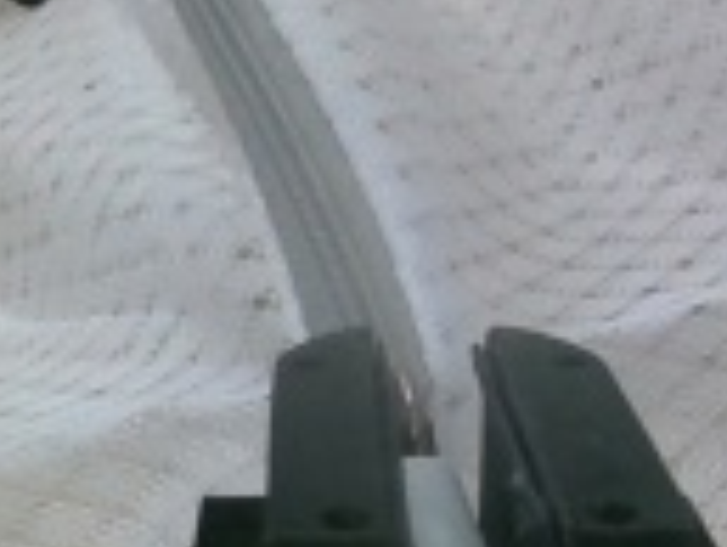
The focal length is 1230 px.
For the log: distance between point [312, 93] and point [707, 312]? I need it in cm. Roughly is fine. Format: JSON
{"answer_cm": 8}
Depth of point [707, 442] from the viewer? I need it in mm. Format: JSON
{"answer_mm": 177}
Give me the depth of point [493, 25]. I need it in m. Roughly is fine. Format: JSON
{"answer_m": 0.23}
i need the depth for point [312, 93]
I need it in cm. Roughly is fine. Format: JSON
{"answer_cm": 15}
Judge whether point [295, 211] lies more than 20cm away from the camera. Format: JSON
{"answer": false}
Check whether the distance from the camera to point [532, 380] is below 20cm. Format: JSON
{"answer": true}
